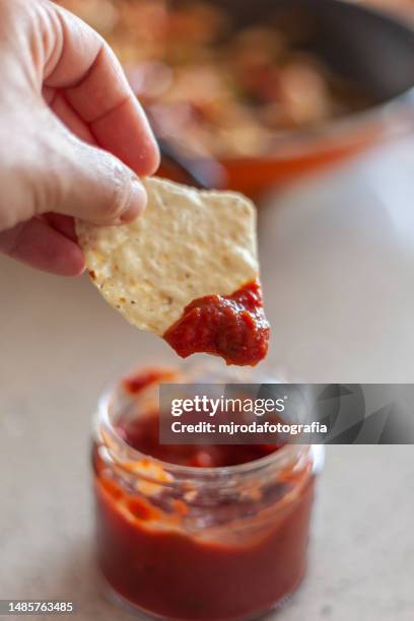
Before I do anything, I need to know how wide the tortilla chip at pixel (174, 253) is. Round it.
around 2 in
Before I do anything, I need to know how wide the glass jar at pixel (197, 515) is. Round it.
around 3 in
